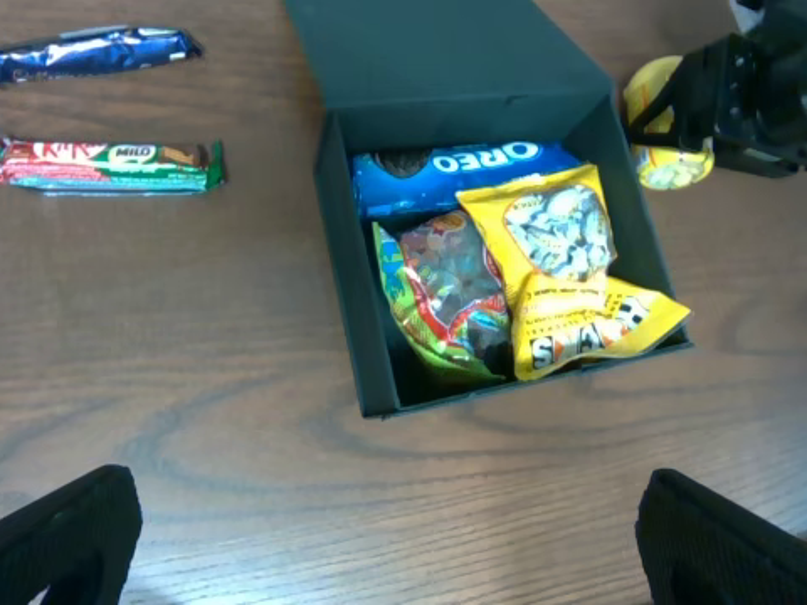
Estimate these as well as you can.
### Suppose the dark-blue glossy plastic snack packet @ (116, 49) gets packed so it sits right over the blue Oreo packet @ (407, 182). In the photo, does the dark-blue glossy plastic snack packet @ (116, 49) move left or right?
right

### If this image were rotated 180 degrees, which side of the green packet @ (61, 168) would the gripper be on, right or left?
left

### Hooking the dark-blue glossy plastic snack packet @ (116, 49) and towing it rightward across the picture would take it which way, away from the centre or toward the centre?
toward the centre

